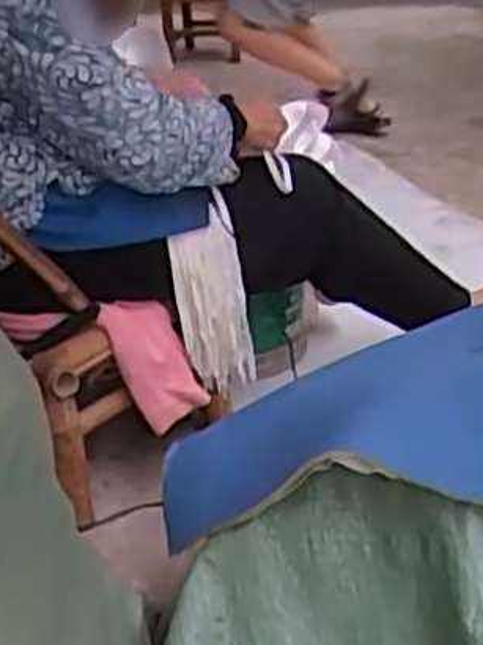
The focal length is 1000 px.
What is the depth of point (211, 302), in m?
1.24
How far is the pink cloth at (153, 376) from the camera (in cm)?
123.0
